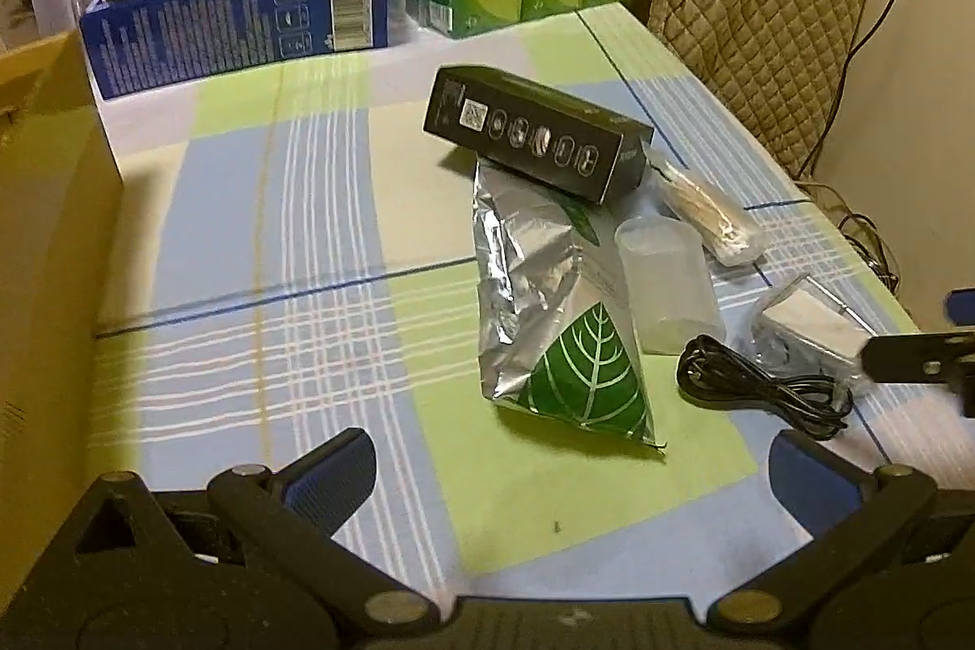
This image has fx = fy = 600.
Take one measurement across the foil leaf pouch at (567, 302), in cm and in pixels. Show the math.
Real size ≈ 7.5 cm
Edges: (479, 316), (626, 293)
Size in pixels = √((626 - 479)² + (316 - 293)²) = 149 px
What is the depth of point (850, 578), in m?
0.064
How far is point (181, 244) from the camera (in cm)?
31.8
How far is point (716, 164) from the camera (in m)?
0.446
